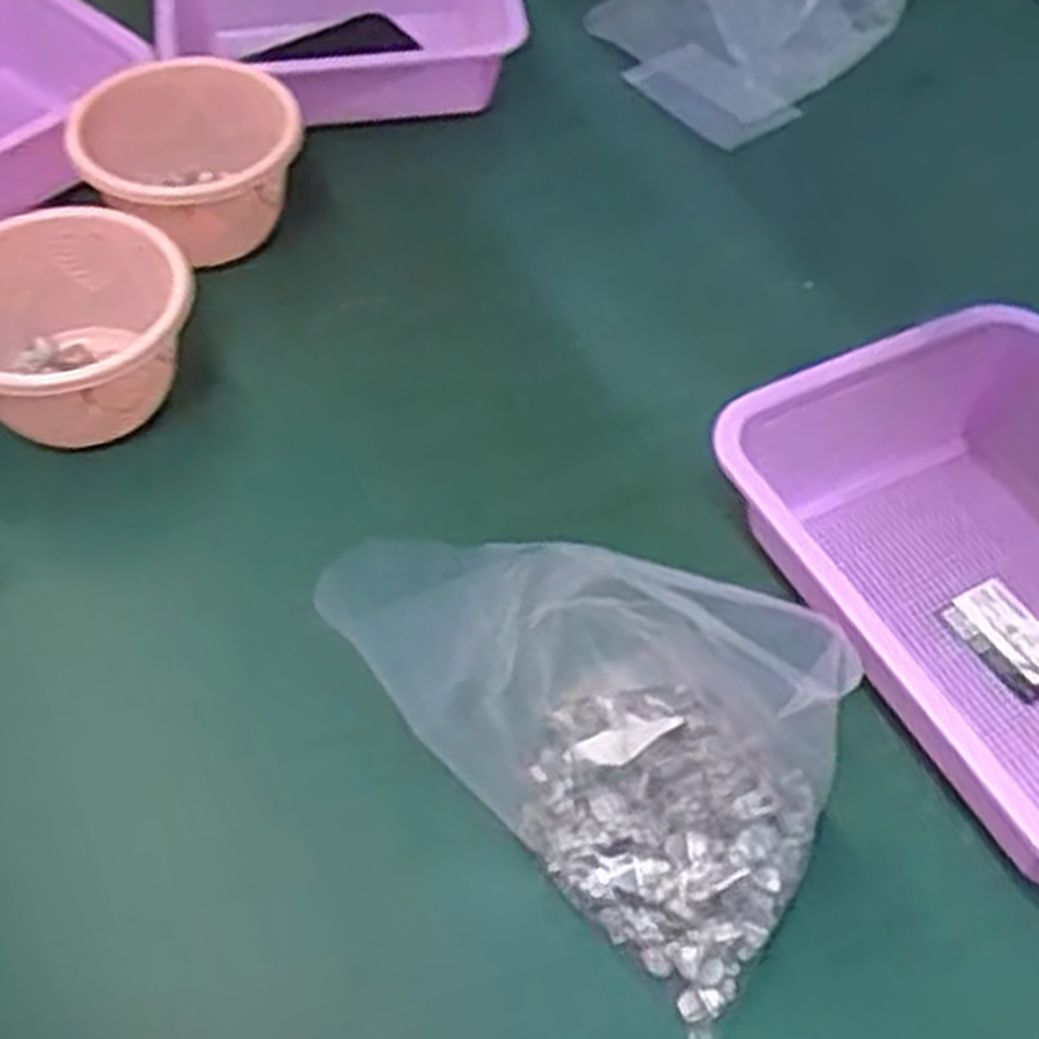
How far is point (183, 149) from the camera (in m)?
0.776
